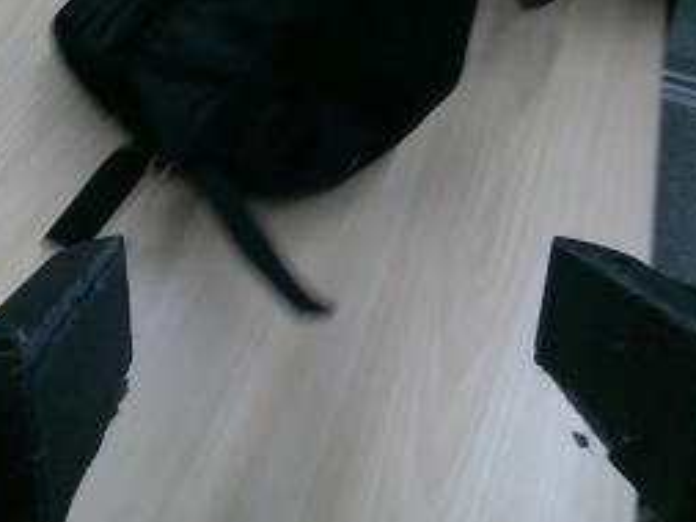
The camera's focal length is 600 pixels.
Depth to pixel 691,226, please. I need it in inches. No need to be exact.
45 in.
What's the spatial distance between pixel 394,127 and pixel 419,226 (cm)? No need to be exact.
5 cm.
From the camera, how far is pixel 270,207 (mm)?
263 mm.
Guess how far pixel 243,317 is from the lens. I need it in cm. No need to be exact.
24 cm.
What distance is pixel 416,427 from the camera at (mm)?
222 mm.
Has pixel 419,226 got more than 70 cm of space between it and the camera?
No.
